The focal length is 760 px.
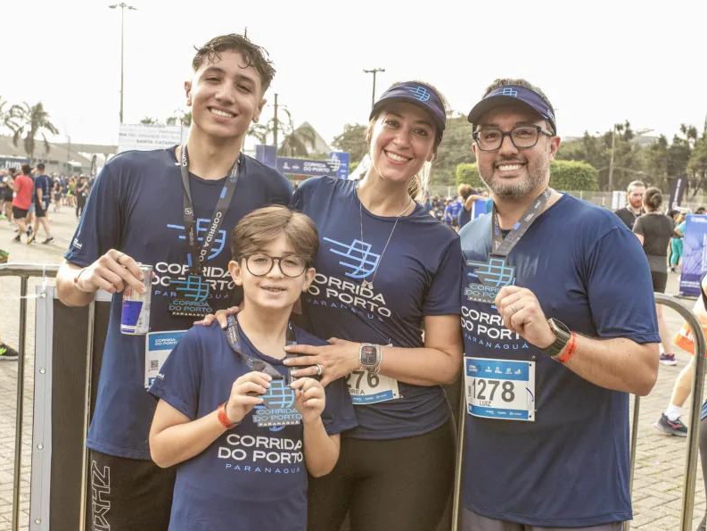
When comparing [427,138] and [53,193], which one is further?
[53,193]

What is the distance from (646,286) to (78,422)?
223 cm

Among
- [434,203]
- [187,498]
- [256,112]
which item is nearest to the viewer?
[187,498]

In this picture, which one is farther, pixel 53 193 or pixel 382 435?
pixel 53 193

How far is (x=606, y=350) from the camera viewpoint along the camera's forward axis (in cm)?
213

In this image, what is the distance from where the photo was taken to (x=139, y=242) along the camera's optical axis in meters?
2.44

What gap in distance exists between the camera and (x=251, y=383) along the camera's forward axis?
6.68 ft

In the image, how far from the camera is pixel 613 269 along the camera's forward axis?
218cm

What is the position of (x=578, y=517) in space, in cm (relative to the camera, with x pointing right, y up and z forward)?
(67, -75, 225)

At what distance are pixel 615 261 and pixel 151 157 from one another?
1.50 metres

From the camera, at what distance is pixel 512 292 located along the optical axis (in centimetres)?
208

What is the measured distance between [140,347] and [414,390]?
89cm

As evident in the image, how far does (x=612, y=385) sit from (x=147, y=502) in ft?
5.01

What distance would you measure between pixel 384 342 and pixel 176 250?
0.72 meters

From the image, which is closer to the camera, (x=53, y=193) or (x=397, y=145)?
(x=397, y=145)

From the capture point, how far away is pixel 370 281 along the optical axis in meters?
2.34

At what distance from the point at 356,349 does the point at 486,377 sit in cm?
43

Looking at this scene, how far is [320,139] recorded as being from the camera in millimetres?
53842

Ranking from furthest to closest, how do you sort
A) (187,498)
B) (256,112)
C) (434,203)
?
(434,203) > (256,112) > (187,498)

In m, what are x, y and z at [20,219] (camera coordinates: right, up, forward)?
(-8.67, 1.18, 20.04)

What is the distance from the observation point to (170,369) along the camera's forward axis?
7.18 feet

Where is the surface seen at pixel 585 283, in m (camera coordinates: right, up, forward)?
(0.69, -0.05, 2.24)

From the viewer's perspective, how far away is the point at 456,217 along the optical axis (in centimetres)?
2311
